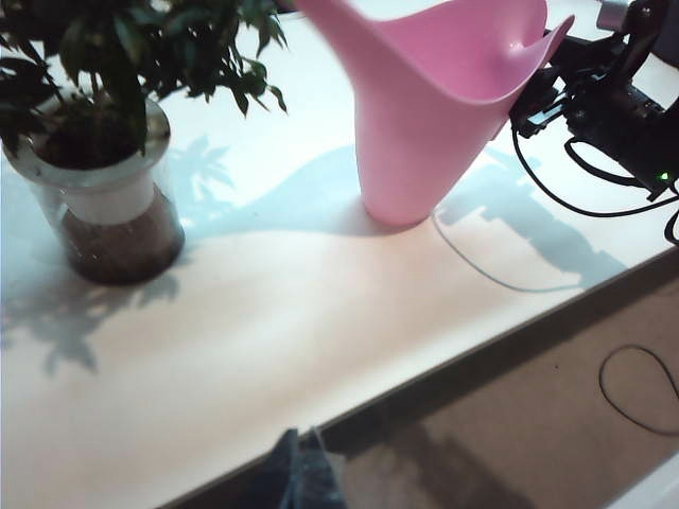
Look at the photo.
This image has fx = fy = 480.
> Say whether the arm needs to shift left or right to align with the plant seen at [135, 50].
Left, I think.
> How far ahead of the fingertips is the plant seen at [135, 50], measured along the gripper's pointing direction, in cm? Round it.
13 centimetres ahead.
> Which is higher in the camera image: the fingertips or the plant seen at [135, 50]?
The plant seen at [135, 50] is higher in the camera image.
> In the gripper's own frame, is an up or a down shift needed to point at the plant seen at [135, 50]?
Move up.
